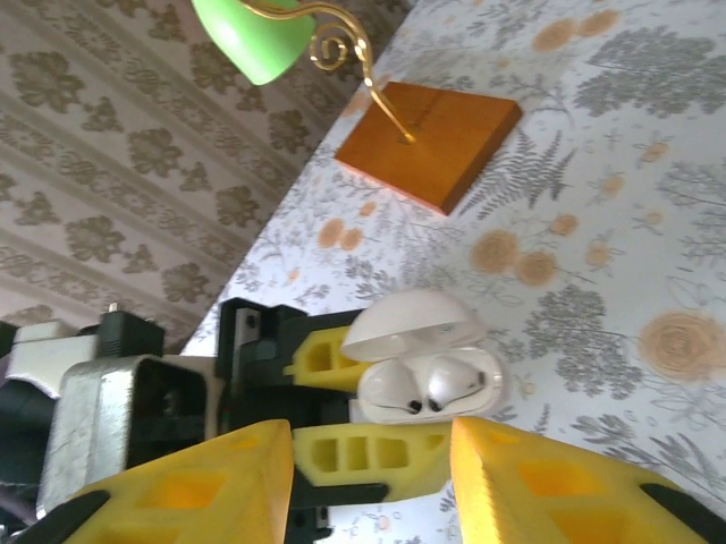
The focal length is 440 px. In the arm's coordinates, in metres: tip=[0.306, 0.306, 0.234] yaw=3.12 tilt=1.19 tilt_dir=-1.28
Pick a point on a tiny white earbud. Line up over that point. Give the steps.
Tiny white earbud: pixel (455, 380)
Going straight down, the gripper lands at: (625, 532)
Offset right in the image ~ 0.003 m
Offset up in the image ~ 0.024 m
Image right, in the arm's axes = (cos(yaw), sin(yaw)) = (cos(3.12), sin(3.12)) = (-1.000, 0.022)
Image up, in the arm's axes = (-sin(yaw), cos(yaw)) = (-0.022, -1.000)
Move = offset right * image right + offset up * image up = 0.003 * (-1.000, 0.022) + 0.024 * (-0.022, -1.000) = (-0.004, -0.024) m
Target = tip + move = (0.306, 0.306) + (-0.004, -0.024) = (0.302, 0.282) m
Length of the move = sqrt((-0.004)**2 + (-0.024)**2) = 0.024 m
Lined up to begin with (within 0.02 m)? 0.024 >= 0.02, so no
